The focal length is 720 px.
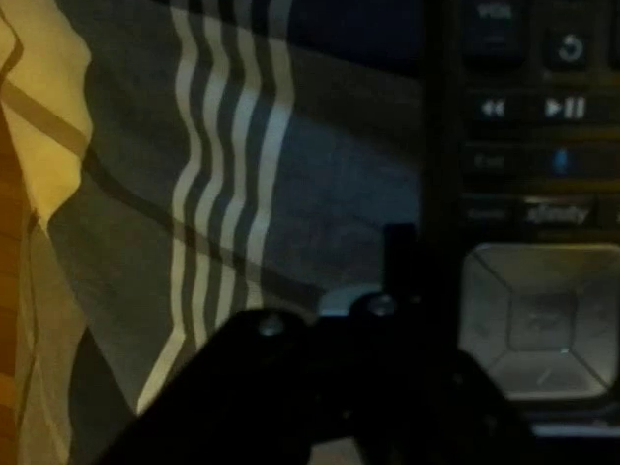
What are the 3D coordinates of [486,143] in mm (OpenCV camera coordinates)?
(32, -16, 130)

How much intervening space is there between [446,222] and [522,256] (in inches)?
0.64

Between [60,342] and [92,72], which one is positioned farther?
[60,342]

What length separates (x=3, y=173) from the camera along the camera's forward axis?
107.7cm

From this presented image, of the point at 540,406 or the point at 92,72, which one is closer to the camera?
the point at 540,406

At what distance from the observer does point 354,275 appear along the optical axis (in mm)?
216

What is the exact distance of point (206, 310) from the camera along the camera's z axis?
25.2cm

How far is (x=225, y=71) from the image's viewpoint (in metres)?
0.210

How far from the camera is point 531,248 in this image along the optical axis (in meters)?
0.136

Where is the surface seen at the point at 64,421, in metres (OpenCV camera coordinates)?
(-0.102, 0.079, 0.321)

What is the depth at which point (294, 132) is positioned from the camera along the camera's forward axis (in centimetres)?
20.7

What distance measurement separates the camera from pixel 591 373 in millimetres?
144

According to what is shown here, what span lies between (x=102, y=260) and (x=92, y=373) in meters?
0.051

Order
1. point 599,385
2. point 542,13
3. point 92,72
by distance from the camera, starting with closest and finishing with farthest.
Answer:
point 542,13, point 599,385, point 92,72

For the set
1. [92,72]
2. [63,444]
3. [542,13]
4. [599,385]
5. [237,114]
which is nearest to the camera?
[542,13]

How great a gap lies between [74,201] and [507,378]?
0.628 ft

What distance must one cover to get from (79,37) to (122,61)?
0.026m

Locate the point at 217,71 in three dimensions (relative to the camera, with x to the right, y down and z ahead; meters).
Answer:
(-0.026, -0.047, 0.211)

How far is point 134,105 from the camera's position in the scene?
240 millimetres

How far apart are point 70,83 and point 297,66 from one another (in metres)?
0.114

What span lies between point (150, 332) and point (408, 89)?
5.39 inches

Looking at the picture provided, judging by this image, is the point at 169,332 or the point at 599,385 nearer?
the point at 599,385

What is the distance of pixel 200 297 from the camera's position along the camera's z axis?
25.1cm
